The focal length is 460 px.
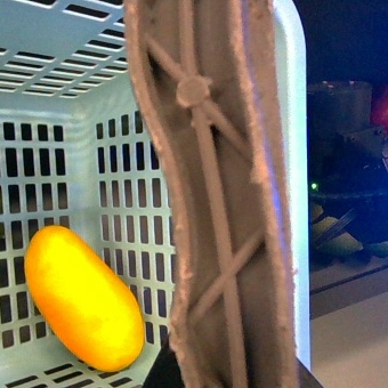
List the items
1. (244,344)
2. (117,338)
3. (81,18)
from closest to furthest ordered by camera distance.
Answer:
(244,344) < (81,18) < (117,338)

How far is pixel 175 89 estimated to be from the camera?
76mm

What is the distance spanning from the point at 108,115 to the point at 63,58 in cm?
7.7

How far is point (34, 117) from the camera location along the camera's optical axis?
33.5 centimetres

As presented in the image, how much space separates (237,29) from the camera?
0.070 meters

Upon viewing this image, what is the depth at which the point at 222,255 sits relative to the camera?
7.0cm

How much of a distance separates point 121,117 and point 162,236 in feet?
0.300

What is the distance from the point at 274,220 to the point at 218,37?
3.0cm

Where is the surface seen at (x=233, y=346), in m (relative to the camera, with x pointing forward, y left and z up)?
(0.066, -0.006, -0.022)

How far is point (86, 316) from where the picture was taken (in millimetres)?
294

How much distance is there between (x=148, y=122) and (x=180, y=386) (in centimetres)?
4.4

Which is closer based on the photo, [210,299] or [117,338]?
[210,299]

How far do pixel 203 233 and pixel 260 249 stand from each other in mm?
10

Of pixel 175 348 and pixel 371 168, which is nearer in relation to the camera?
pixel 175 348

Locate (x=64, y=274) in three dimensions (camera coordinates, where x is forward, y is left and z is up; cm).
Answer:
(29.8, 8.7, -5.4)

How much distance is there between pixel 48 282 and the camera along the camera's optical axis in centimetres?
29.7

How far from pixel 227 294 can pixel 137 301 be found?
26.9 cm

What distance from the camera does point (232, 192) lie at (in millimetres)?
72

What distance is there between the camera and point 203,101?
7.2 cm

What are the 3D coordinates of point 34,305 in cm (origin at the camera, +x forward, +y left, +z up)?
(33.7, 12.2, -8.5)

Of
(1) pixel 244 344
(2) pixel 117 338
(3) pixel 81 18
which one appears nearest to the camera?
(1) pixel 244 344

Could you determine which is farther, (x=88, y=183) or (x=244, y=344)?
(x=88, y=183)

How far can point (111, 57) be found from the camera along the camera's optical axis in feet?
0.883
